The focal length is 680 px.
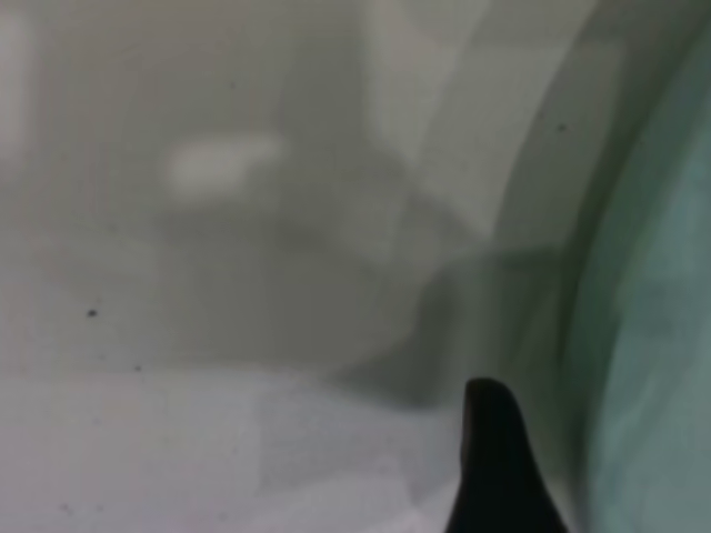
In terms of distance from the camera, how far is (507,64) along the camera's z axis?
11.3 centimetres

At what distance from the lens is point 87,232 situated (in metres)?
0.101

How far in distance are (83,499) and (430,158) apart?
0.270 feet

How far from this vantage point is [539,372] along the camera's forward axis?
5.18 inches

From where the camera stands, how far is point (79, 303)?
0.342 feet

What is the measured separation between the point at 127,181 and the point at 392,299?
0.161ft

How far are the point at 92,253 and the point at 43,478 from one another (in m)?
0.040

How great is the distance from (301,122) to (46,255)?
0.042 m

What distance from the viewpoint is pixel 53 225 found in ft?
0.324

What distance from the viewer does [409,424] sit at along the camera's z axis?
0.134 m

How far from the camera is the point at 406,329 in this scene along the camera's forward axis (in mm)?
126

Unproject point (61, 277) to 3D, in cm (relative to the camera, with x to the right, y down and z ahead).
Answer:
(-4.5, 0.0, 10.2)

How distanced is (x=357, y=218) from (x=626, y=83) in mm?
51

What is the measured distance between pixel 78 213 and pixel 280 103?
34mm

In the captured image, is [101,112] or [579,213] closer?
[101,112]

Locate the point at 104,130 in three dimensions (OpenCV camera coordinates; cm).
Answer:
(-3.6, -2.0, 9.7)

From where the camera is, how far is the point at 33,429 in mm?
109

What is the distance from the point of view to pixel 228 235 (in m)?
0.108

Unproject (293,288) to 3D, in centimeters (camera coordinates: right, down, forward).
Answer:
(-1.2, 0.2, 11.5)

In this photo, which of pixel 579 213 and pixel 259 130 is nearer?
pixel 259 130

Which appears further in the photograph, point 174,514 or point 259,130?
point 174,514
